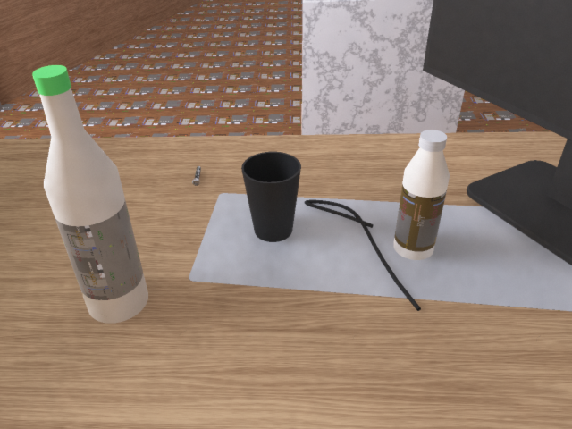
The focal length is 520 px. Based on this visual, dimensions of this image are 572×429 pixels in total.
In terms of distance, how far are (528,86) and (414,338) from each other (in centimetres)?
40.7

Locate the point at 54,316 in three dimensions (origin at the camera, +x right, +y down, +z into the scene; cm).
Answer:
(-28.6, 12.6, 62.3)

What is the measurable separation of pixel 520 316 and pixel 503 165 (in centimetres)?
34.0

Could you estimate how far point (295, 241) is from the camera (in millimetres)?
731

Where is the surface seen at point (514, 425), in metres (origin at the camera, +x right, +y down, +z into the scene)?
(0.219, 0.204, 0.512)

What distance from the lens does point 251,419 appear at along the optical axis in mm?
515

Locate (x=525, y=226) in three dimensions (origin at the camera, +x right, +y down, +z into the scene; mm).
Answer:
(330, 17, 737)

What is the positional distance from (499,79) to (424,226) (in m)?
0.288

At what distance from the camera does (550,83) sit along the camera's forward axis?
72.0 centimetres

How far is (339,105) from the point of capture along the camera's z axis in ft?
6.859

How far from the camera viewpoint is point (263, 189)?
665 millimetres

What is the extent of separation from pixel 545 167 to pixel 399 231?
0.329 metres

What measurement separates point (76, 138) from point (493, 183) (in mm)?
620

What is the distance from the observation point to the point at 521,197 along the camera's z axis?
31.18 inches

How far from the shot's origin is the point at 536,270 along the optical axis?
682mm

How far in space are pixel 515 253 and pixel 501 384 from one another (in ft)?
0.717

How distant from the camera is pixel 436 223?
66.9 cm

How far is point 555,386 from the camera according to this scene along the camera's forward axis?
54.6 centimetres
